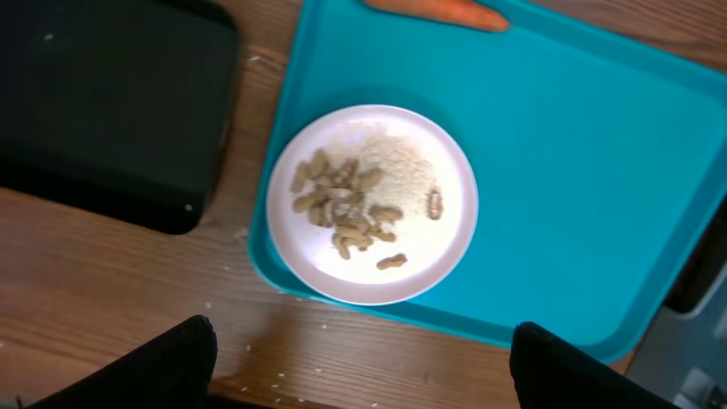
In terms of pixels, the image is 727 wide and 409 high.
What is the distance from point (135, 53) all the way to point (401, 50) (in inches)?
8.68

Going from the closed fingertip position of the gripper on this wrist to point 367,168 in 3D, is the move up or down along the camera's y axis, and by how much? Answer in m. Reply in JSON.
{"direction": "up", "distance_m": 0.066}

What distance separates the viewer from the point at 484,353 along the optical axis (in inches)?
15.87

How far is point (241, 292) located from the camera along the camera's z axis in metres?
0.371

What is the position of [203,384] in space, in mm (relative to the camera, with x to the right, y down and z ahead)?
(-40, 44, 90)

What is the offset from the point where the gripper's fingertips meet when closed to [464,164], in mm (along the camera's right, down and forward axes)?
(87, -70, 228)

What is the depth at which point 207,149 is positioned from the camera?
0.326 m

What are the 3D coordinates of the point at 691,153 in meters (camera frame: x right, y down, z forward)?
(0.306, -0.048, 0.343)

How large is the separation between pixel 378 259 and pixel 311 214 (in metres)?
0.079

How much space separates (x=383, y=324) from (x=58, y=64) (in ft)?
1.230

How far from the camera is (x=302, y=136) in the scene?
0.313 m

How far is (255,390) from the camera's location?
407 mm

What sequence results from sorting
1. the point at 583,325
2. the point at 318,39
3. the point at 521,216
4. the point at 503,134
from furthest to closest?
the point at 583,325, the point at 521,216, the point at 503,134, the point at 318,39

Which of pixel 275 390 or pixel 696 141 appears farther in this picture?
pixel 275 390

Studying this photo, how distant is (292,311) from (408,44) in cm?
27.7

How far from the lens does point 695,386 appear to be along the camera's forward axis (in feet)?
1.149

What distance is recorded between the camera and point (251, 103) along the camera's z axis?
0.320 metres

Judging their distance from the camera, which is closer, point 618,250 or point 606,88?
point 606,88

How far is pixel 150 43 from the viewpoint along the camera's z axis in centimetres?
30.1

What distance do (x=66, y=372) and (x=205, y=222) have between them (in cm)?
23.7

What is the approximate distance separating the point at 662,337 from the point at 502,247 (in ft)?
0.679

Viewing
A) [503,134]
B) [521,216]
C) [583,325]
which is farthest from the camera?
[583,325]

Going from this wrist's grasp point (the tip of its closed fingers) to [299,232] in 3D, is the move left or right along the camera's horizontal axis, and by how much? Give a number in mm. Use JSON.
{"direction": "left", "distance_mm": 61}

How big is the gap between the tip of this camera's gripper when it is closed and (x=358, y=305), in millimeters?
272

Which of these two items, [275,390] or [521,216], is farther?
[275,390]

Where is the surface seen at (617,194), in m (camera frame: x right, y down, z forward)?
(0.242, -0.010, 0.352)

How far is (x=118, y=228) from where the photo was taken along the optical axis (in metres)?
0.348
